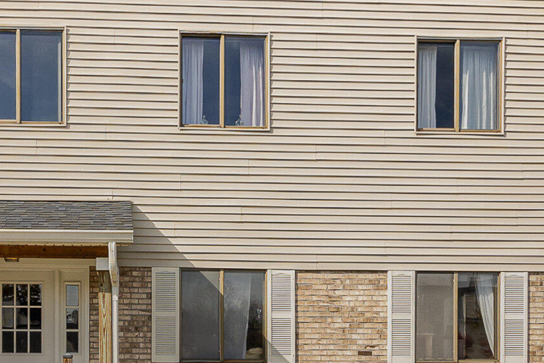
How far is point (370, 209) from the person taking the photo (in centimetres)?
1067

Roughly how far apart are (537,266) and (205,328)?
4.76 meters

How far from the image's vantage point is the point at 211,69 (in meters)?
10.2

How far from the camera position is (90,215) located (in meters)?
9.24

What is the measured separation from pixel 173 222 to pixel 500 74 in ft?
16.9

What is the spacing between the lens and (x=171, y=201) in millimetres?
10045

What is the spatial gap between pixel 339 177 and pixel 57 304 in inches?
172

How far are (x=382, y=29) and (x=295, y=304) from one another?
406cm

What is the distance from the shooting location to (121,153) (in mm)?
9908

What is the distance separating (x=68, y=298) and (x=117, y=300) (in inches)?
49.0

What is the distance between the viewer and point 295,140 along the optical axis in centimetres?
1042

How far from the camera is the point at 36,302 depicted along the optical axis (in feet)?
33.6

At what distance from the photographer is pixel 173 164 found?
33.0 feet

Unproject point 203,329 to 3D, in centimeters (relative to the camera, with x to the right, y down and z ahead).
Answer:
(-97, 200, 1015)

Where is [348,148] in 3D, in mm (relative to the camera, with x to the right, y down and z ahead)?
(1035, -482, 10596)

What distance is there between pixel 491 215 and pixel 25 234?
648 cm

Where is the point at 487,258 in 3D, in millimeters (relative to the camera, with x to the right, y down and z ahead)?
(2932, 1041, 11017)

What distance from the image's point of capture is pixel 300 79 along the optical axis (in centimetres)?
1044
